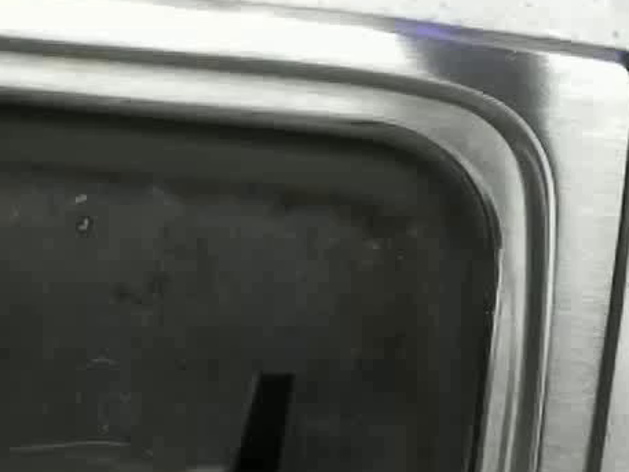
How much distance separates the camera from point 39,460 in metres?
0.552

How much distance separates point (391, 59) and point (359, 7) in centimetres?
2.4

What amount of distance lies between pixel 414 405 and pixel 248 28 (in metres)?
0.235

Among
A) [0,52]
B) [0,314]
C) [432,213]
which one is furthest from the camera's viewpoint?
[0,314]

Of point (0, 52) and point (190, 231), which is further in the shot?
point (190, 231)

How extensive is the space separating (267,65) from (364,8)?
1.67 inches

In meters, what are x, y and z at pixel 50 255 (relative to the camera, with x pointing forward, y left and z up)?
(0.533, 0.136, -0.011)

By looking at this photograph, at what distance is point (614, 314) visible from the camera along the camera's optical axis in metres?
0.395

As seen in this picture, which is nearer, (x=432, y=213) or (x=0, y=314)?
(x=432, y=213)

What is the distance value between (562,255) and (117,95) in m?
0.183

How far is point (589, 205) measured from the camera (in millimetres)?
387

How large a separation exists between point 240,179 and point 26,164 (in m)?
0.108

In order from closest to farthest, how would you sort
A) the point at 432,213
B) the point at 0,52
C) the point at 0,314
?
the point at 0,52, the point at 432,213, the point at 0,314

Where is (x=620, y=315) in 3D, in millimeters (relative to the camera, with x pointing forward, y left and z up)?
(396, -123, -32)

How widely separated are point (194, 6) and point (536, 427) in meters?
0.211

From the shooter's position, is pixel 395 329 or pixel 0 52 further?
pixel 395 329

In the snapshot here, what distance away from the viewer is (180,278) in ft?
1.744

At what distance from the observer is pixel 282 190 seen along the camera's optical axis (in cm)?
52.0

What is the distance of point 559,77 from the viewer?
0.381 metres

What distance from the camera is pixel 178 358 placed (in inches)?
21.20

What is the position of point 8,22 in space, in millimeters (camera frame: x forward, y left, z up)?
(389, 112, 78)

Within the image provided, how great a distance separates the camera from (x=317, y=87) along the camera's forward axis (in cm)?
39.2

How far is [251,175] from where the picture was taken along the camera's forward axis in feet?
1.703
